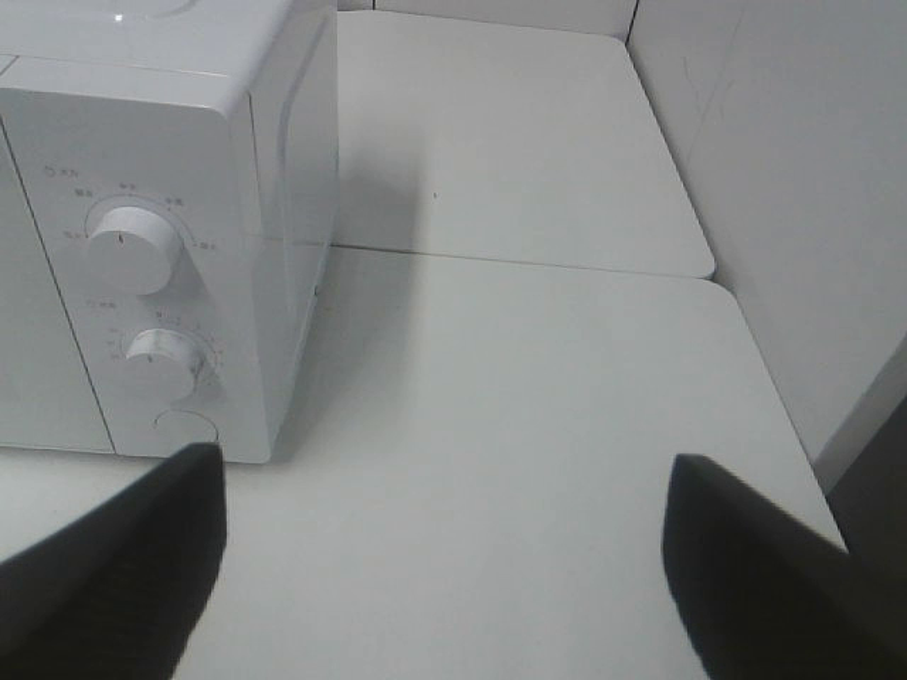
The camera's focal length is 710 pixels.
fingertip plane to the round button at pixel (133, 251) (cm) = 19.8
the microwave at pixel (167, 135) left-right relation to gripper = left
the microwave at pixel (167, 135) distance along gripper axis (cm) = 19.8
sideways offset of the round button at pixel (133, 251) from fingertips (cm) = 13.4 left
